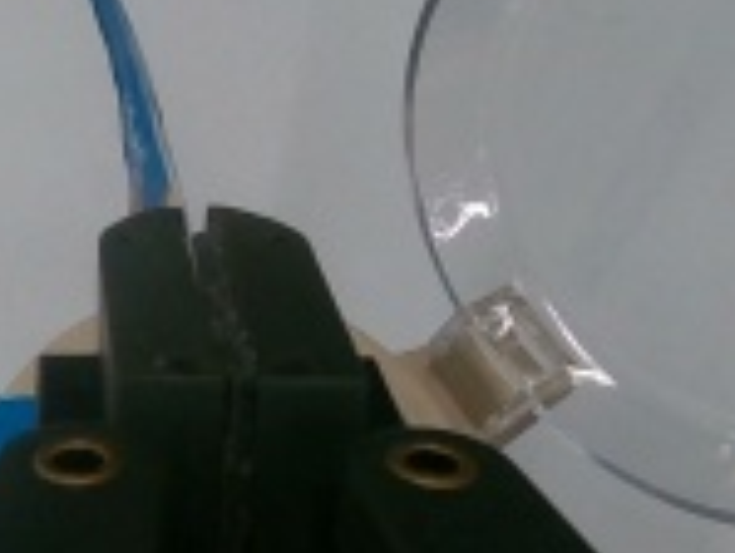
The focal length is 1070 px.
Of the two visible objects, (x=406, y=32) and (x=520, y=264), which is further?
(x=406, y=32)

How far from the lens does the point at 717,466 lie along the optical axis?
0.145 meters

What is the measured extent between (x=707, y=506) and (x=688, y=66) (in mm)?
216

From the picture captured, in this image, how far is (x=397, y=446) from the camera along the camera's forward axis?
0.280 feet

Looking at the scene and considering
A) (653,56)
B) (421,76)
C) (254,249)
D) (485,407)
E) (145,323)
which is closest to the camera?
(145,323)

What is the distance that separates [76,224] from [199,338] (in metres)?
0.192

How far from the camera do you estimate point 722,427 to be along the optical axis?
0.150m

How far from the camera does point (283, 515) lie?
90 mm

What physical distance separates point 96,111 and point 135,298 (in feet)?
0.662

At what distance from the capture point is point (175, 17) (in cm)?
30.7

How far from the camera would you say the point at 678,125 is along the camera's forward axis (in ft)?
1.066

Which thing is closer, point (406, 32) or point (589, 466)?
point (589, 466)

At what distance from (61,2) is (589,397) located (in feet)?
0.684

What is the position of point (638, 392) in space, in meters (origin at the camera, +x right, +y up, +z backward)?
(0.036, -0.016, -0.156)

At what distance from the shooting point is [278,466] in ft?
0.293

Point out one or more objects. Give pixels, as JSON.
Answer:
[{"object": "packet", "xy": [125, 106]}]

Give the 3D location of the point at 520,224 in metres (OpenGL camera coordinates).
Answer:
(0.020, 0.007, -0.157)

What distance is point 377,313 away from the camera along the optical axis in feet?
0.925
